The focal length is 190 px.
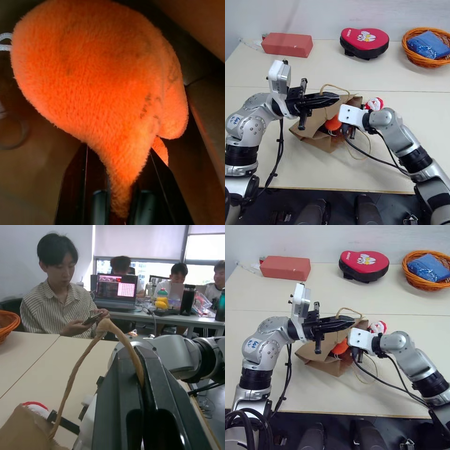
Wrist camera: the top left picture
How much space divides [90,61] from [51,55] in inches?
0.53

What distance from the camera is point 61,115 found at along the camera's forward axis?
0.208 feet

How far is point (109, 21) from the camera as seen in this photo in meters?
0.063

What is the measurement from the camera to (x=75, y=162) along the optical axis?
2.54 inches

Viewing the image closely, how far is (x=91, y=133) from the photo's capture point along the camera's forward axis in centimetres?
6.4

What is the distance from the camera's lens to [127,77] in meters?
0.062

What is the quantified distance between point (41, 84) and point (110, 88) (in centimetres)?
2.4

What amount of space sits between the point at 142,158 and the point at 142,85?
0.025 metres

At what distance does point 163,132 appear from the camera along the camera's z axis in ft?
0.340

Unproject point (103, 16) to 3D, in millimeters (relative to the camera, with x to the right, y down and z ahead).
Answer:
(-3, -33, 63)

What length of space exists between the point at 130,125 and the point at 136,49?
2.6 cm

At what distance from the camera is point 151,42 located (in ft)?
0.224

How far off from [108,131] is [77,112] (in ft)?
0.040

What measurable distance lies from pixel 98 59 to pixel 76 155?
0.112 ft

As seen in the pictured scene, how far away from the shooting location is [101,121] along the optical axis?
0.202 ft

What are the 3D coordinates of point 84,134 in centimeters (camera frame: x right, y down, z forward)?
(-1.0, 0.8, 6.5)

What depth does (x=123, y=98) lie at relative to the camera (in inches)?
2.40

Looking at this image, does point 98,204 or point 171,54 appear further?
point 171,54

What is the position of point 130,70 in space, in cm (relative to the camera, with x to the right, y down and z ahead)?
(0.6, -1.4, 6.2)
